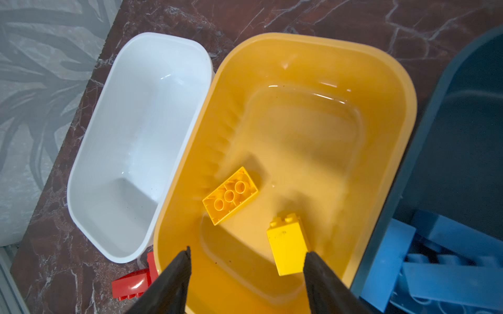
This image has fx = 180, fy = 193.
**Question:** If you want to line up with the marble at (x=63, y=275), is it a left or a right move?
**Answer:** Left.

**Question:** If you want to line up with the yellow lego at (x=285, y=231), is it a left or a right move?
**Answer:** Right.

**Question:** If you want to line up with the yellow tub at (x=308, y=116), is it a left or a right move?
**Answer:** Right.

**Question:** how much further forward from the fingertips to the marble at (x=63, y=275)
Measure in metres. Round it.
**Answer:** Approximately 0.14 m.

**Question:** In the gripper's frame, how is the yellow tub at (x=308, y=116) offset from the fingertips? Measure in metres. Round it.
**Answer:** Right 0.07 m; up 0.04 m; forward 0.14 m.

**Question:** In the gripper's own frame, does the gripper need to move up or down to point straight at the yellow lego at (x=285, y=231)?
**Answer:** Down.

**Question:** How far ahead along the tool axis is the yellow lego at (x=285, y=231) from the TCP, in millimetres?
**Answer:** Approximately 56 mm.

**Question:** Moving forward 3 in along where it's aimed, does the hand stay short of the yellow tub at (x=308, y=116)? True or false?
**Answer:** True.

